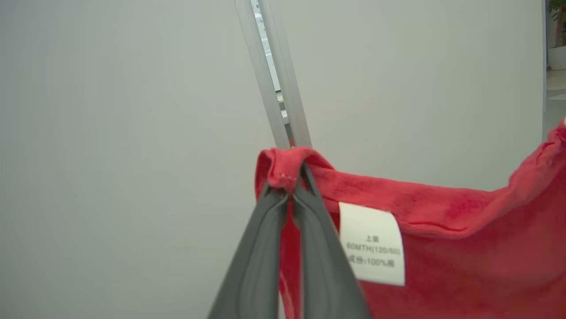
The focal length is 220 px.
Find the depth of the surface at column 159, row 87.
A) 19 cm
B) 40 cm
B
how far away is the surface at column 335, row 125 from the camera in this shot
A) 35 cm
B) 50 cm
B
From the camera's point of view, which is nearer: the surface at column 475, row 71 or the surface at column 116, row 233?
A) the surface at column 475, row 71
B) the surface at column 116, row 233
B
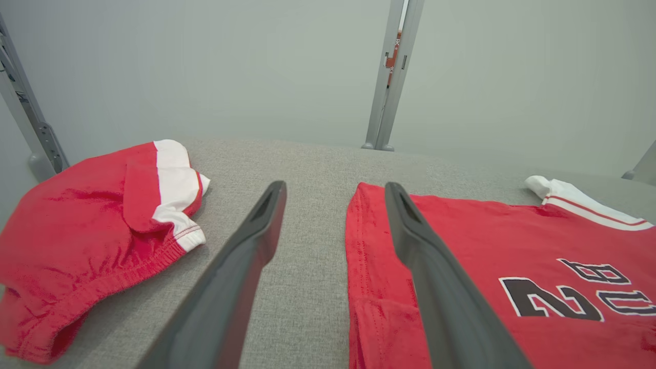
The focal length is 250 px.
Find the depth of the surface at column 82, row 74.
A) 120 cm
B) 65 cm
B
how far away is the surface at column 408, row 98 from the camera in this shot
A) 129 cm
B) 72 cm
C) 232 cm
B
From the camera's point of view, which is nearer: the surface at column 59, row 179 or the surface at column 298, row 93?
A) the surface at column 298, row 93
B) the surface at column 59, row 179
B
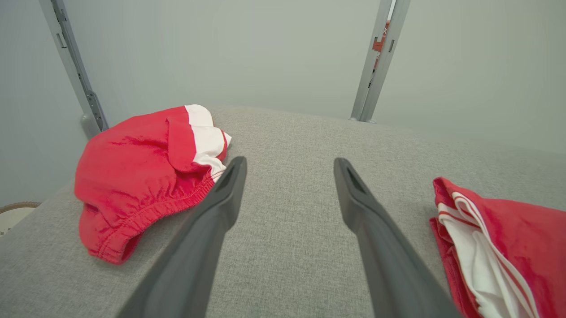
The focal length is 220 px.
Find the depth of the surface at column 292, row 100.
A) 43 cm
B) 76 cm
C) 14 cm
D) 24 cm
B
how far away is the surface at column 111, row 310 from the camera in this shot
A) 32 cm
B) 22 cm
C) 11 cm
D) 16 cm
D
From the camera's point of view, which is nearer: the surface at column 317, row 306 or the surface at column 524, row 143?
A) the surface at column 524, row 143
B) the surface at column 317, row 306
B
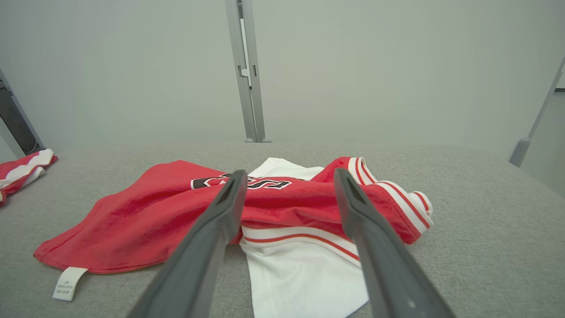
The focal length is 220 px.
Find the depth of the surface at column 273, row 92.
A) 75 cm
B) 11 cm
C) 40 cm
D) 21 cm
A
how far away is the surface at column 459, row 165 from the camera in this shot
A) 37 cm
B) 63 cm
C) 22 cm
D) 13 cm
A
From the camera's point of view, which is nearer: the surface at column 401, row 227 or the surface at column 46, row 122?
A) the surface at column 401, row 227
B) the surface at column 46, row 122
A
